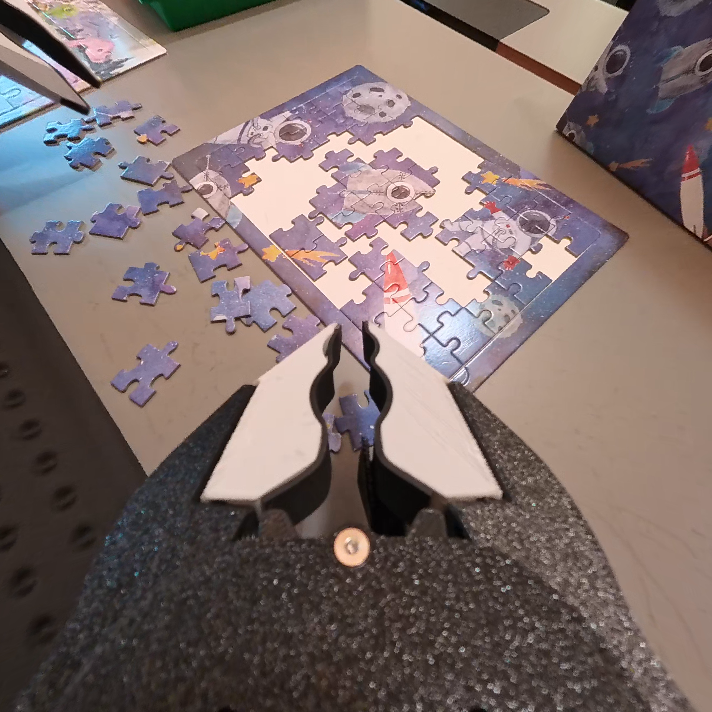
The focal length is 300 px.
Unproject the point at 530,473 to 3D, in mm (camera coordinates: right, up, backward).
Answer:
(40, -27, -68)

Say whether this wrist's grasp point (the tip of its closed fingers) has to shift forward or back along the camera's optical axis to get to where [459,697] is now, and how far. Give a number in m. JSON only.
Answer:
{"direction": "back", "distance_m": 0.115}

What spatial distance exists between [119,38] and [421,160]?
0.362 m

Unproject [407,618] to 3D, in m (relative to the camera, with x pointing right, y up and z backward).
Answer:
(0.007, -0.038, -0.043)

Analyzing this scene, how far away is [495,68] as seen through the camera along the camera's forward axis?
30.0cm

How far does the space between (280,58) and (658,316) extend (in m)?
0.410

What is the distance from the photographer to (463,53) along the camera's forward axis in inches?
12.20

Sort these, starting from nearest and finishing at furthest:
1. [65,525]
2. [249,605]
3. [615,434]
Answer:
[249,605]
[65,525]
[615,434]

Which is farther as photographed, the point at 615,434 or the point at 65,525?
the point at 615,434

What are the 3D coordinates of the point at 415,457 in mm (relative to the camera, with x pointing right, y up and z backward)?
(14, -24, -72)

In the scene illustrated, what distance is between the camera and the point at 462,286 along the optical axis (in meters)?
0.207

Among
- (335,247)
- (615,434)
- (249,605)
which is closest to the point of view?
(249,605)

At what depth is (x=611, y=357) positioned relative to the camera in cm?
18.6

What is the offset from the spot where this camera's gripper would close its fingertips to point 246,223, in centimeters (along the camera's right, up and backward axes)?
(-8.3, 8.6, -7.5)

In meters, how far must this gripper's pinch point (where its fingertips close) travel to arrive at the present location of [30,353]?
0.187

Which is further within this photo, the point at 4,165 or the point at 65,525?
the point at 4,165

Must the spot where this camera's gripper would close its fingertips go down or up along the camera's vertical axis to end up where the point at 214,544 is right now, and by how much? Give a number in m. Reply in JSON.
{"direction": "down", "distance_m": 0.050}

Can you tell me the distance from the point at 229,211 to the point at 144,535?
0.235m

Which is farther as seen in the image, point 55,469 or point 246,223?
point 246,223

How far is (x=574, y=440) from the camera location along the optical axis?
0.550 ft

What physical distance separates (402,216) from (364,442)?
0.557 feet

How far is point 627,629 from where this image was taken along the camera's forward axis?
0.046 meters

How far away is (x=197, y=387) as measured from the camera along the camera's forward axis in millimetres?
181

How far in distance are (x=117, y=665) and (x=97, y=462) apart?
0.489 feet

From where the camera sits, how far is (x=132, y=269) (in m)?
0.211

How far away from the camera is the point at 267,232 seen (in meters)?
0.226

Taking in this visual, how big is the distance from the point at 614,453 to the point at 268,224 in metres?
0.268
